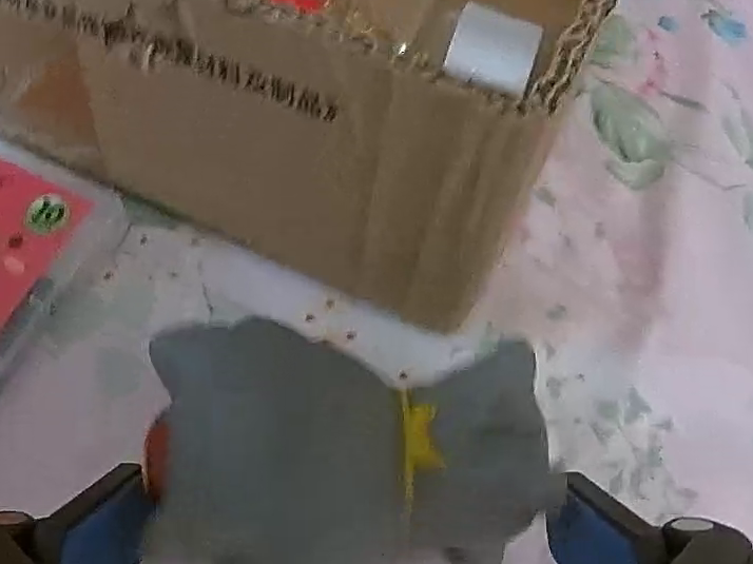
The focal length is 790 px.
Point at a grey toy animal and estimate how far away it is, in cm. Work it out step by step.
Pixel: (294, 469)
Endpoints: (147, 458), (549, 467)
Apparent span = sqrt((549 - 147)^2 + (467 - 458)^2) = 402 px
True span ≈ 6.5 cm
Distance from the camera = focal length * true span / apparent span = 790 * 6.5 / 402 = 12.8 cm
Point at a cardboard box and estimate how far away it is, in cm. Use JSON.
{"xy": [42, 22], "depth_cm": 15.2}
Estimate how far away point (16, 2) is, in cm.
15.1
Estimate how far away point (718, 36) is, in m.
0.27
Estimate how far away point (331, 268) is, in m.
0.18
